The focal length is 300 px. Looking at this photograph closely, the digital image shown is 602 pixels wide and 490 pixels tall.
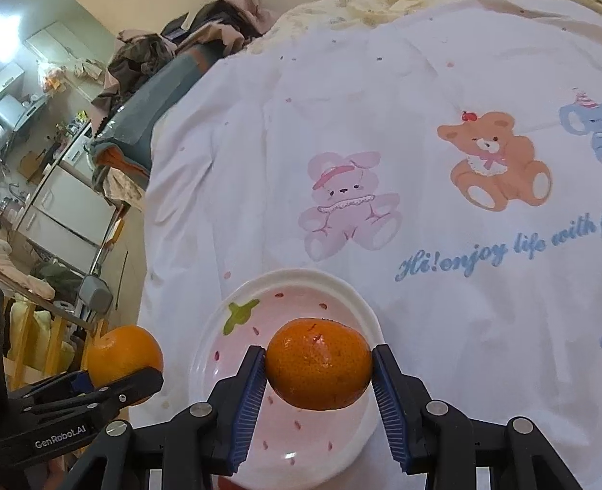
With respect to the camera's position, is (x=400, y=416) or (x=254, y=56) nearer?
(x=400, y=416)

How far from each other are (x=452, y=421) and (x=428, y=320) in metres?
0.151

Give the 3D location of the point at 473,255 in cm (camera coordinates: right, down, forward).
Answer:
(13.7, 0.5, 20.8)

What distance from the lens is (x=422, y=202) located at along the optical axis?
0.257m

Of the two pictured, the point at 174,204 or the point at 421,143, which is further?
the point at 174,204

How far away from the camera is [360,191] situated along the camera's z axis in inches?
12.09

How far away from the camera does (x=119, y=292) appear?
1.600 metres

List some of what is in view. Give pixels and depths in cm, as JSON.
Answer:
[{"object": "white sheet", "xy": [475, 343], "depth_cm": 17.5}, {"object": "smaller tangerine", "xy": [319, 365], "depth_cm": 9.8}]

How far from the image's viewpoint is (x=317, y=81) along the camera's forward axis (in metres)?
0.459

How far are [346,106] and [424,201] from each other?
8.69 inches

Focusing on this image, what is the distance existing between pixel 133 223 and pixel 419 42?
2206mm

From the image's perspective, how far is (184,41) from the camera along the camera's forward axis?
0.721 metres

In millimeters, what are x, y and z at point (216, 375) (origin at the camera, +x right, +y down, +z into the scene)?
(-89, 130, 273)

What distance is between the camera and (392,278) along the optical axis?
0.234 m

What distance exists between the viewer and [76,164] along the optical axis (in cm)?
199.1

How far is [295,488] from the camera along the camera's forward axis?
15.8cm

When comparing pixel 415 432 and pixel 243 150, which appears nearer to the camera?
pixel 415 432

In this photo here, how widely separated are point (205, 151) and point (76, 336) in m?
1.948
